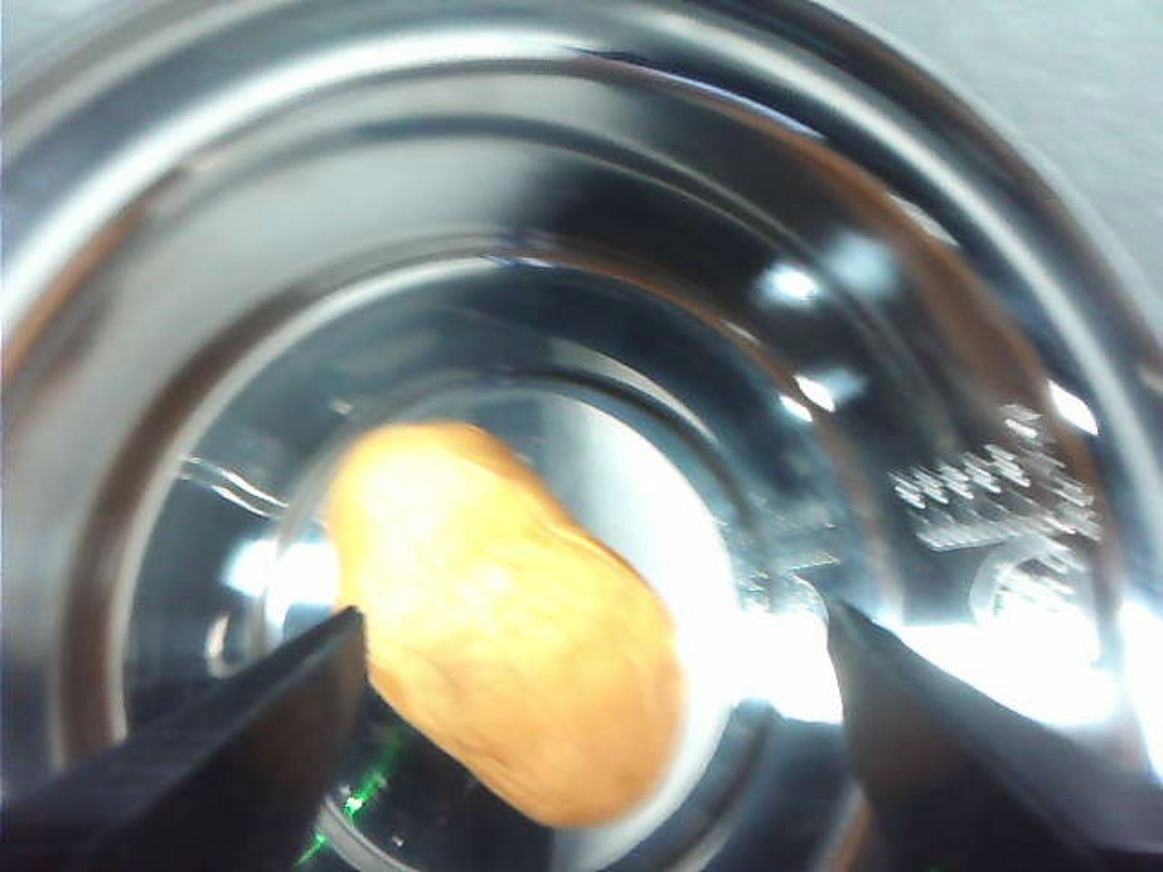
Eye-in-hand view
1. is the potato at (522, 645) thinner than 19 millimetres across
Nope.
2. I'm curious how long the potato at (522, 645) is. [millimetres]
86 millimetres.
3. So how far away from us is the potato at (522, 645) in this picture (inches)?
5.7 inches.
